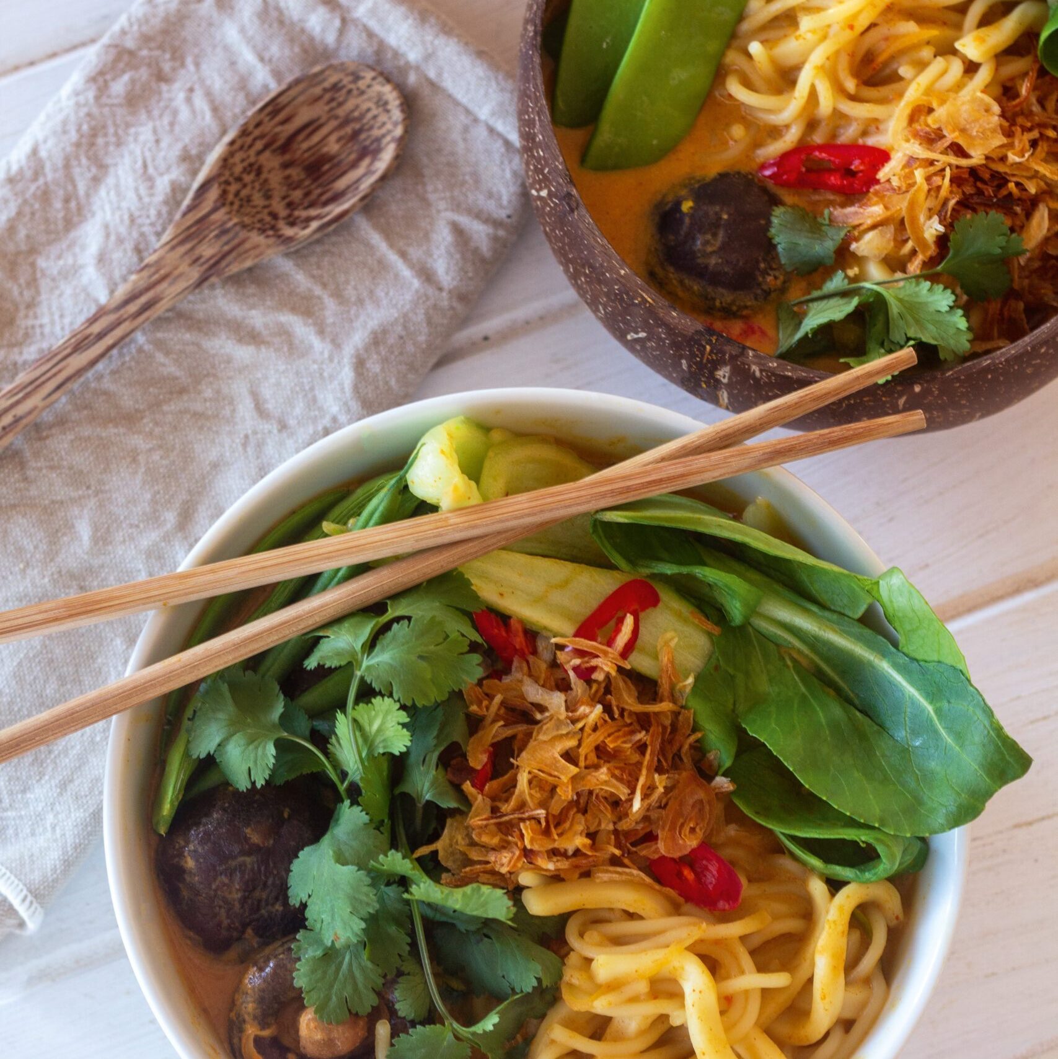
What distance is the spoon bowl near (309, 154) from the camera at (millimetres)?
About 400 mm.
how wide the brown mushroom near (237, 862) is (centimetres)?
About 4 cm.
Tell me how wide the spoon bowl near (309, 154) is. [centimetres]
About 3 cm.
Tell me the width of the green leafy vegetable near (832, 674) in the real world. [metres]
About 0.05 m.
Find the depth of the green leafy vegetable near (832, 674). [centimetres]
About 35 cm.
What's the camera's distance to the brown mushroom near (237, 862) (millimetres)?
About 339 mm.
